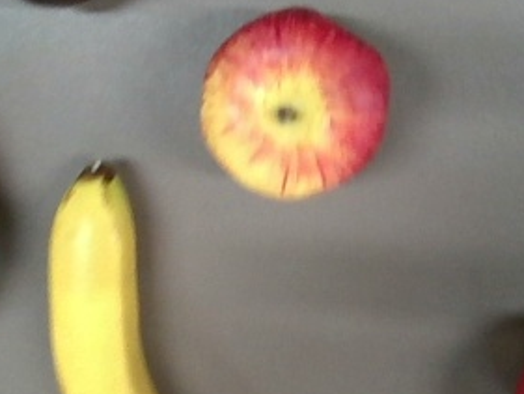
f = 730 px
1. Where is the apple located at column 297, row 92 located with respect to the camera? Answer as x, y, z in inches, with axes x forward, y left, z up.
(10.0, -0.2, 1.8)
